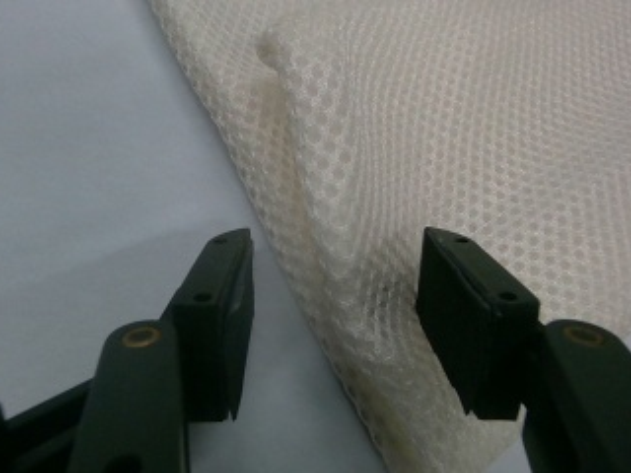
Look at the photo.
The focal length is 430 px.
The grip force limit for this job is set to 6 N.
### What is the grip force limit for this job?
6 N

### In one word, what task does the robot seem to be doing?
Folding

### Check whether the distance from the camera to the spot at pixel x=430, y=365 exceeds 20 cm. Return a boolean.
false

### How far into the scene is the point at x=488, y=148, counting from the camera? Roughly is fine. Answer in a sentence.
It's about 17 cm away.

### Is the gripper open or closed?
It is open

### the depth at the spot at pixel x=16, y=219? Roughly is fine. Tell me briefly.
Roughly 12 cm from the viewpoint.

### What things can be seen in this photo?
Cream mesh fabric, pale smooth surface, black gripper fingers

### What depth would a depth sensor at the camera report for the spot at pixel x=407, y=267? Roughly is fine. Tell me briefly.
12 cm or so.

